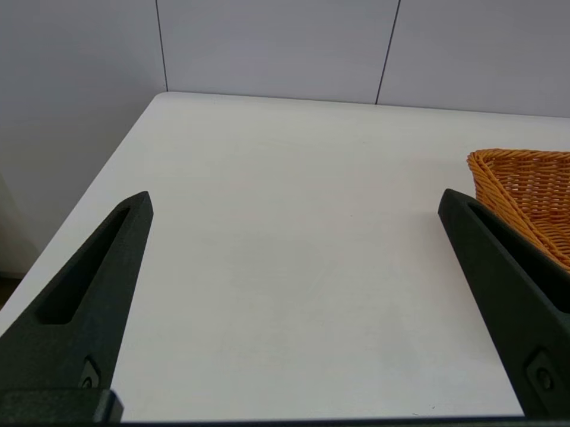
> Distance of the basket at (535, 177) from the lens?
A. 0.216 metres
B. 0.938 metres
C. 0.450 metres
C
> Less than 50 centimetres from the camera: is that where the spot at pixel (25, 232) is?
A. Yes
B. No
B
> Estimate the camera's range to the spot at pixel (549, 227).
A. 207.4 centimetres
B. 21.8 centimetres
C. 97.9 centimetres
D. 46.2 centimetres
D
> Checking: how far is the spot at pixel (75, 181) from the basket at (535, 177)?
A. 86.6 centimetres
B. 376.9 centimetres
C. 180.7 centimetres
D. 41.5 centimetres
A
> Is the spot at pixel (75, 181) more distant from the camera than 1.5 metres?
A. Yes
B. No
B
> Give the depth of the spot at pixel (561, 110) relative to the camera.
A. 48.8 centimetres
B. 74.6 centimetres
B
